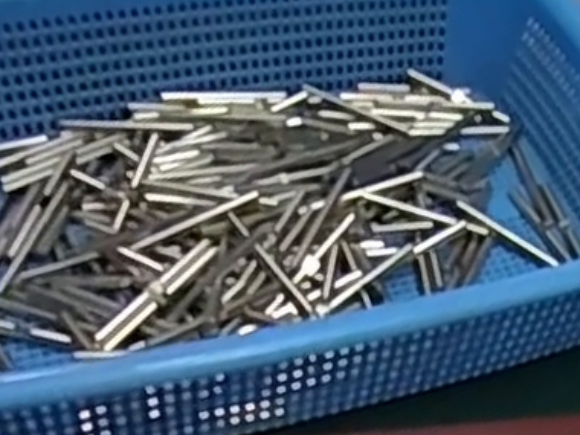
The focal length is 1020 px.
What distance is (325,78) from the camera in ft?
1.557

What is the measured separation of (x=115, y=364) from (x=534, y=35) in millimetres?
247

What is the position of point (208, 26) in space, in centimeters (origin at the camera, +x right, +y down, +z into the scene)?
(-3.3, -8.0, 44.1)

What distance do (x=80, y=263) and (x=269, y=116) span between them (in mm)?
99

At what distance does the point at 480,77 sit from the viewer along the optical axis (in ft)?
1.543

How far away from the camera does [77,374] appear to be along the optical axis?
28.1cm

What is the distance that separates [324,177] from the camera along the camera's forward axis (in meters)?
0.423

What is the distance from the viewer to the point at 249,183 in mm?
418

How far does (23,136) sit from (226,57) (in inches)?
3.52

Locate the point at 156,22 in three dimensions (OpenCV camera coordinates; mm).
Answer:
(-53, -79, 432)

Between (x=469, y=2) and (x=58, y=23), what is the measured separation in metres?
0.173

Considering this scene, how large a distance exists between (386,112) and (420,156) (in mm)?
40

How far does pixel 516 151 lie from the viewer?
447 millimetres

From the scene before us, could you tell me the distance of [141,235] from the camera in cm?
39.6

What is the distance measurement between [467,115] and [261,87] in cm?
9.3

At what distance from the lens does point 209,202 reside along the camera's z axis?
0.408 meters

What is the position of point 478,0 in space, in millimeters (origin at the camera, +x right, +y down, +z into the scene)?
(84, -97, 452)

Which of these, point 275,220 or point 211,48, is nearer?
point 275,220

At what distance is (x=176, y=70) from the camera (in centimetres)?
45.3
